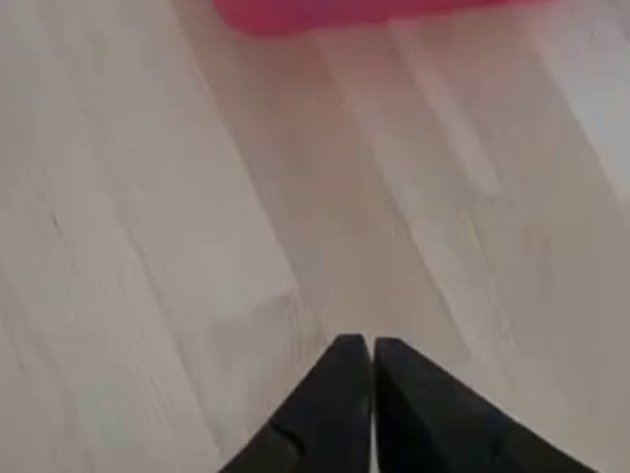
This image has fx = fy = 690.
How far off is pixel (32, 255) from whoever took this picture? Reply in plain English.
=> Estimated at 0.22 m.
How far is pixel (51, 132) from me, looking through this camera? Reply in plain English.
=> I'd say 0.24 m.
How far away from the viewer does pixel (230, 7) sit? Reply in plain English.
=> Its depth is about 0.26 m.
Using depth, how far is pixel (32, 255) from pixel (618, 372)? Reply in plain English.
=> It comes to 0.21 m.
distance pixel (155, 28) and pixel (230, 7)
Reply in plain English.
=> About 0.03 m apart.
Give me the range from the camera to pixel (546, 153). Reply in plain English.
=> The camera is 0.28 m from pixel (546, 153).
For this image, is pixel (618, 372) less than 0.17 m away from the camera? (Y/N)
=> N
